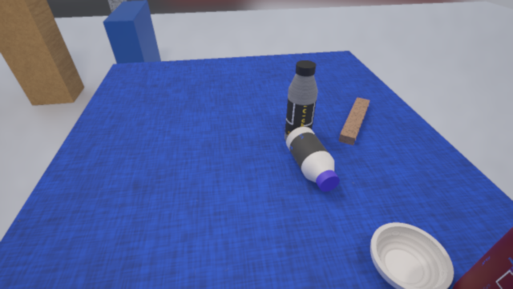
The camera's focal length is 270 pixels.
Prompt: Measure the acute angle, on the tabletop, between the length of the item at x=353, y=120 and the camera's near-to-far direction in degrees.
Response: 27 deg.

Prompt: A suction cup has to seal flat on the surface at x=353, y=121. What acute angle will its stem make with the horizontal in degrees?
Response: 90 deg.

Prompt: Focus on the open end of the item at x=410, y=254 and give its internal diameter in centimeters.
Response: 7.1 cm.

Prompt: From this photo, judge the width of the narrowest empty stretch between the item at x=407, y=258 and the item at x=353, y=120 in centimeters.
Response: 17.9 cm.

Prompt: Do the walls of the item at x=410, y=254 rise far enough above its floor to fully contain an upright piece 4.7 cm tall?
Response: No.

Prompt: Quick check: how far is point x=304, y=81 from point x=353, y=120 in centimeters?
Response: 15.9 cm.

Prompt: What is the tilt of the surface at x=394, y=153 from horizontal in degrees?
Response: 0 deg.

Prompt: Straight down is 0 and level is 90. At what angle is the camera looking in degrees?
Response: 51 deg.

